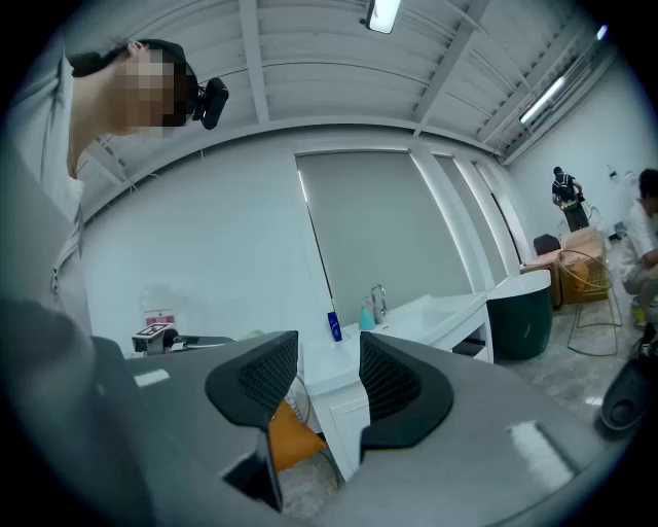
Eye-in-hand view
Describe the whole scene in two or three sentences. This is a wide fisheye view of a white room with exposed ceiling beams and bright tube lights. A person wearing head-mounted gear leans in at the left, while two other people are in the background on the right. Two dark gripper fingers reach toward a white counter with bottles and a metal faucet.
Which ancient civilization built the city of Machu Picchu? The Inca civilization built Machu Picchu in the 15th century.
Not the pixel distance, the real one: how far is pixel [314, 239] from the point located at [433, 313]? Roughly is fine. ~37 in
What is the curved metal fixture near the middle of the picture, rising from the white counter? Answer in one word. Faucet
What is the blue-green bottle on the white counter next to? It is next to the curved metal faucet.
